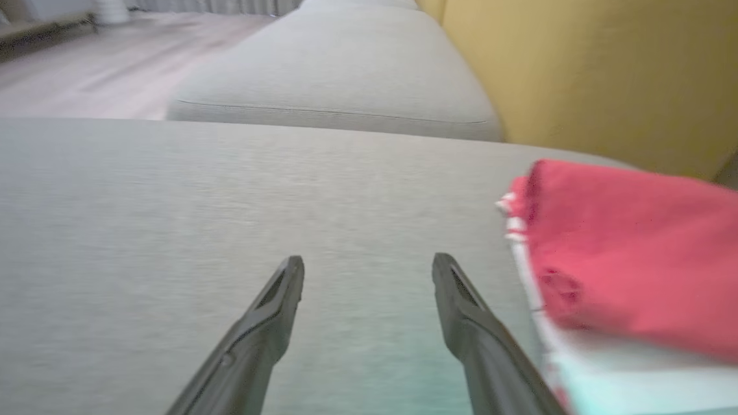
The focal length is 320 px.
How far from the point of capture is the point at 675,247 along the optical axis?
149 mm

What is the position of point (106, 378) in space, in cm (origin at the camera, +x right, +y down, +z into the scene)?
(-10.4, 6.7, 11.5)

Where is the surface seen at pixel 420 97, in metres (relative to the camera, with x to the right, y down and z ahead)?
(0.078, -0.166, 0.504)

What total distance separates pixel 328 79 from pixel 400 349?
18.53 inches

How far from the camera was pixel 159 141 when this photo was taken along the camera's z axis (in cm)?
27.6

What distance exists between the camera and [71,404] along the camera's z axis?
0.350 ft

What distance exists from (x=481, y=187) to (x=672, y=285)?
13.8 cm

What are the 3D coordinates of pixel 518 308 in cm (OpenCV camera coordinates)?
(7.7, 5.2, 16.0)

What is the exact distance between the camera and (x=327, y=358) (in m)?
0.130

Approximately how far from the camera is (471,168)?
0.280m

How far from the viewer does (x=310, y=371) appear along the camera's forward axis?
125mm

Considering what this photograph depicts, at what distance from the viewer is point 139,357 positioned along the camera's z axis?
0.403 ft

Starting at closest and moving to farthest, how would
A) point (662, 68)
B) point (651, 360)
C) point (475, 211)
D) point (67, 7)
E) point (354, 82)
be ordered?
point (651, 360) < point (475, 211) < point (662, 68) < point (354, 82) < point (67, 7)

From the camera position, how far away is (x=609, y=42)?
0.384 m

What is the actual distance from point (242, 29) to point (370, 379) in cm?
298.2

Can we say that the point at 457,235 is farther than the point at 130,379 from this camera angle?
Yes

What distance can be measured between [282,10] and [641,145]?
3404mm

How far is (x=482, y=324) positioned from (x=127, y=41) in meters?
2.826

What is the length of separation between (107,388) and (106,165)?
186mm

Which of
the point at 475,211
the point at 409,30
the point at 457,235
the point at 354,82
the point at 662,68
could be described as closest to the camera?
the point at 457,235

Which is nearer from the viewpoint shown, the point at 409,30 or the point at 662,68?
the point at 662,68

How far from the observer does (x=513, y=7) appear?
1.942 feet

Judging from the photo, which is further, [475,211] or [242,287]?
[475,211]
